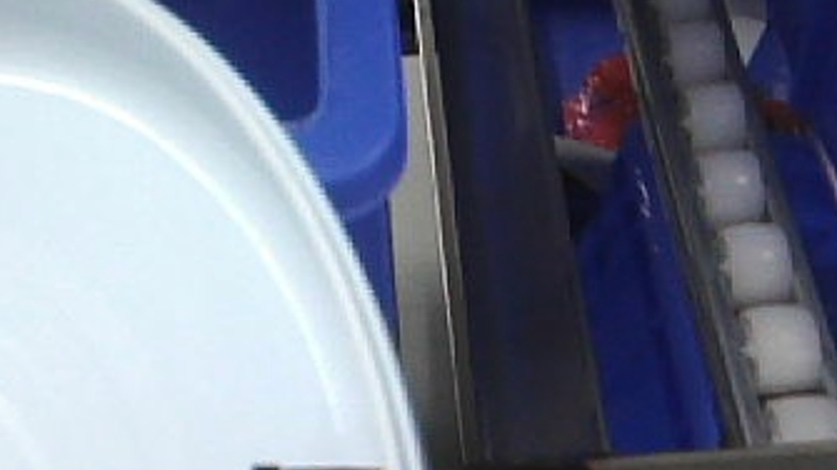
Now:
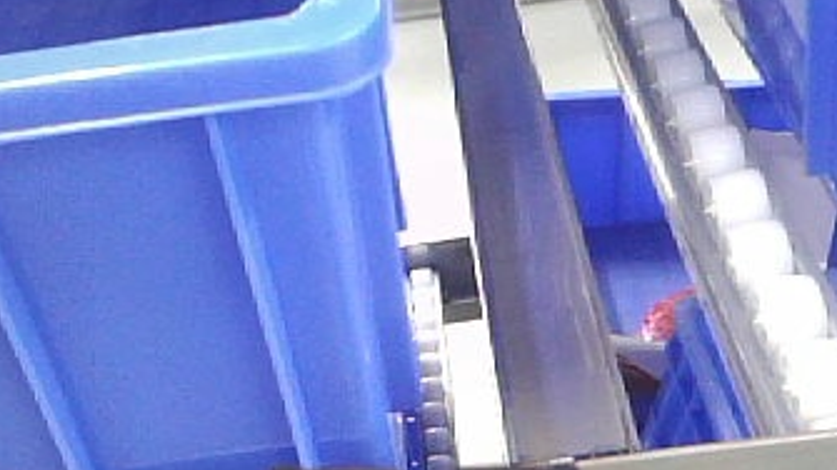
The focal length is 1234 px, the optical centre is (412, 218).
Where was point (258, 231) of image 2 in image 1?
hidden
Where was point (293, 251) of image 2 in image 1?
hidden
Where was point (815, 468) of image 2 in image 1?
[771, 467]
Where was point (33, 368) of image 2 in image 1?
hidden
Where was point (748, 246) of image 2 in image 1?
[720, 178]
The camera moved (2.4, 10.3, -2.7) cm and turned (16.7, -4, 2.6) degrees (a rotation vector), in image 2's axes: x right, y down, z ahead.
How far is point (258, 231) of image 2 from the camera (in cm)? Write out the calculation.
Match in image 1: hidden, so can't triangulate
Estimated depth ≈ 32.5 cm
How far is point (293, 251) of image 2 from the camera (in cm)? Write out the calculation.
Match in image 1: hidden, so can't triangulate
Estimated depth ≈ 33.1 cm
